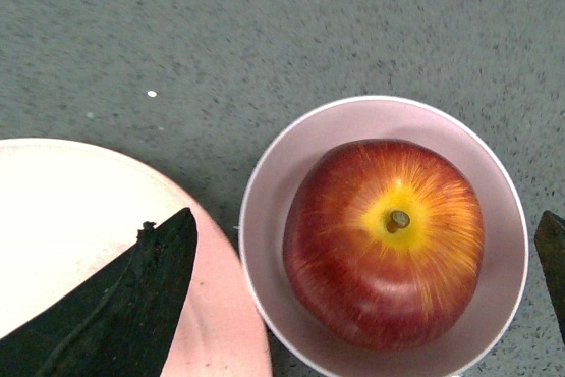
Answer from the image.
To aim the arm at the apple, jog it 1 centimetre to the right and 3 centimetres down.
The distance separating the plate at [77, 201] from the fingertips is 16 centimetres.
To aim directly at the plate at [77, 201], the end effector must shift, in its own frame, down.
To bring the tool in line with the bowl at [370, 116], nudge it right.
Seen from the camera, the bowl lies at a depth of 19 centimetres.
